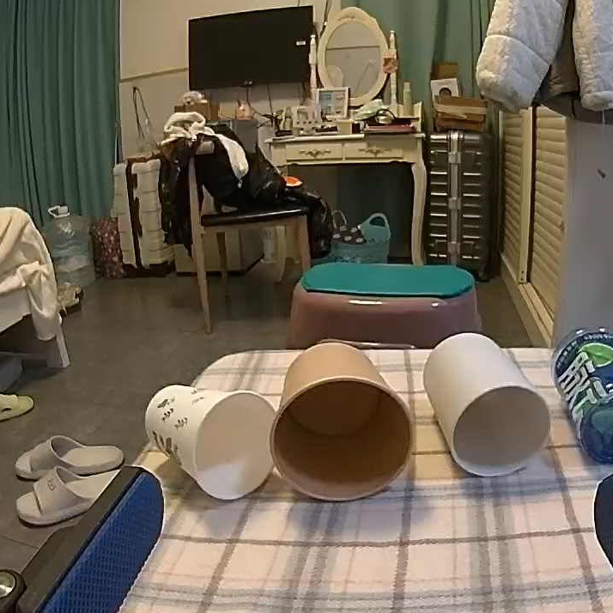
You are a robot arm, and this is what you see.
1. How far off is the teal seat at pixel (365, 280) from the brown cup at pixel (342, 431) (mm)? Digits only.
573
2. Not the length, the width: how wide is the plain white cup at pixel (489, 411) (mm)? Digits only.
66
3. which is deeper the teal seat at pixel (365, 280) or the plain white cup at pixel (489, 411)
teal seat
4. How far does the camera sit from the brown cup at pixel (342, 431) (mm)? Digits only.
402
